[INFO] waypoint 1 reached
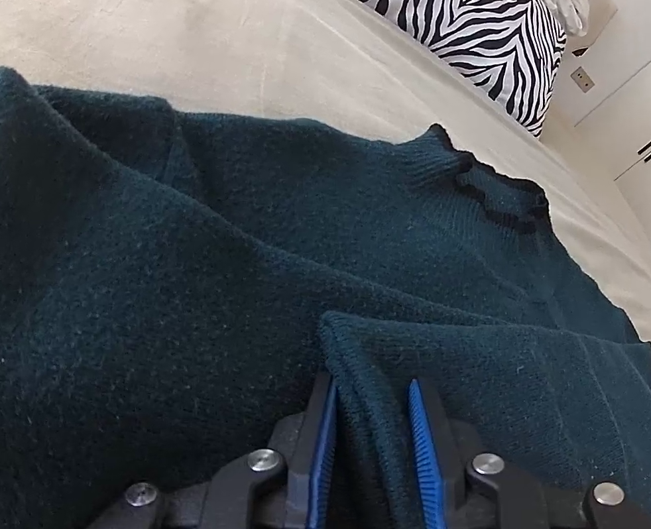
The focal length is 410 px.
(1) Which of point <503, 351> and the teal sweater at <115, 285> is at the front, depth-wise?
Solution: the teal sweater at <115, 285>
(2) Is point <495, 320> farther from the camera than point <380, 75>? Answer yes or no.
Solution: no
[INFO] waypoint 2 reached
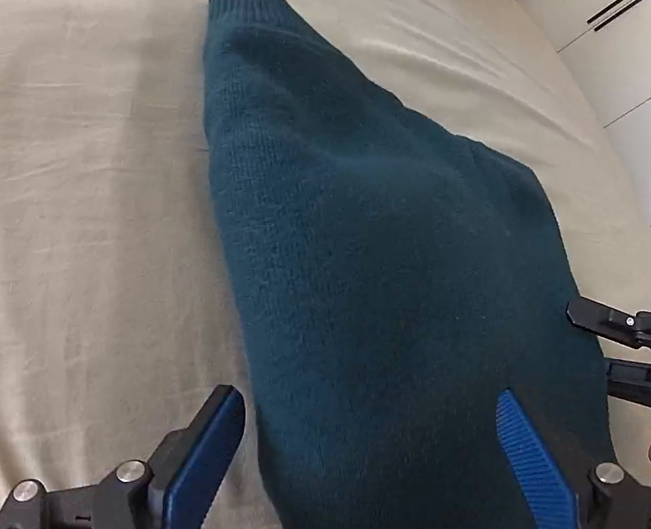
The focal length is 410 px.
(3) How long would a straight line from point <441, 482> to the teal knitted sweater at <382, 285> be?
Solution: ~2.8in
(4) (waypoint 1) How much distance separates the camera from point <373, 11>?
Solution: ~18.9in
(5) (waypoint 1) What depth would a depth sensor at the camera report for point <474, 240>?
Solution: ~8.1in
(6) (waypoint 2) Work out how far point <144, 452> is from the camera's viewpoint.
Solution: ~3.9in
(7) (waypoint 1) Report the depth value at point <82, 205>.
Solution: ~3.7in
